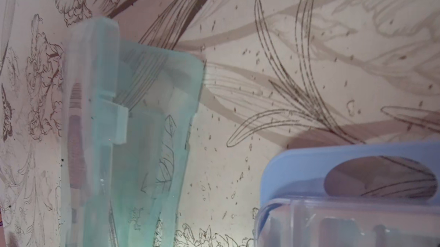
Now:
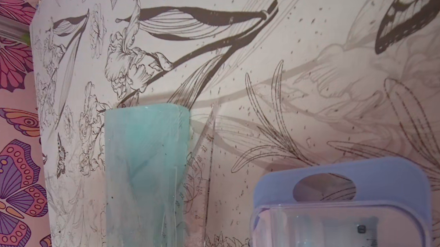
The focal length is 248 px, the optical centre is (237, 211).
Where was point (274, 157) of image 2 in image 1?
[293, 128]
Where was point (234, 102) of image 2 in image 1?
[235, 43]
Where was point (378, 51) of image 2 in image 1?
out of view
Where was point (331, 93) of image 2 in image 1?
[398, 28]
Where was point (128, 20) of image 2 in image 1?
out of view
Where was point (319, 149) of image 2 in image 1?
[367, 118]
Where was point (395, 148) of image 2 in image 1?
out of view
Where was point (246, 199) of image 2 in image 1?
[247, 185]
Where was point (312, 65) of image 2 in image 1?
out of view
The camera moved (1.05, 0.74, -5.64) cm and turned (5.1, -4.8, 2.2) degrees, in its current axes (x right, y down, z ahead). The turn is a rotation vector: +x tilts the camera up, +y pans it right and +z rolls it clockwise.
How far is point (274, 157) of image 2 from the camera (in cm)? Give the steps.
Same point in image 1: (293, 128)
Lens distortion: small, but non-square pixels can throw off triangulation
Depth ≈ 18.3 cm
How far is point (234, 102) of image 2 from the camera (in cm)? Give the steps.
Same point in image 1: (235, 43)
Lens distortion: small, but non-square pixels can throw off triangulation
Depth ≈ 20.3 cm
